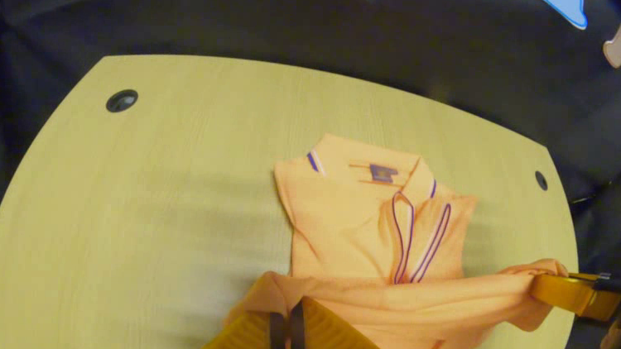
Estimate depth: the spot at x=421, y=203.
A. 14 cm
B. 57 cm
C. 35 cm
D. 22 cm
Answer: C. 35 cm
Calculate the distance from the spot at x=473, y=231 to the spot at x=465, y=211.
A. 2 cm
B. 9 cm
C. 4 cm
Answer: C. 4 cm
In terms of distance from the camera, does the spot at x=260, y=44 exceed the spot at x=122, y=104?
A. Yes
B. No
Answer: A. Yes
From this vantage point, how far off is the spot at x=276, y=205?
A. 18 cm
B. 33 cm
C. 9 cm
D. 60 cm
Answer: B. 33 cm
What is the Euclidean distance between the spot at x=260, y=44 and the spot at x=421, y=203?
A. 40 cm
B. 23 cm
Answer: A. 40 cm
